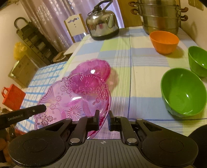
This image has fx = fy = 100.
Query: What's nearer the camera in this picture, the plate at pixel 76,98 or the orange bowl at pixel 164,41?
Result: The plate.
Query: Range to pixel 108,81? Use centimeters.
Result: 37.5 centimeters.
Query: Which is nearest the camera out of pixel 36,66 and pixel 28,72?
Result: Pixel 28,72.
Query: What is the true 3D distance from the plate at pixel 76,98 to the orange bowl at pixel 164,41? Use centimeters.
Result: 48.8 centimeters.
Query: In this picture, how far from the camera is pixel 42,55? Use centimeters.
Result: 176.5 centimeters.
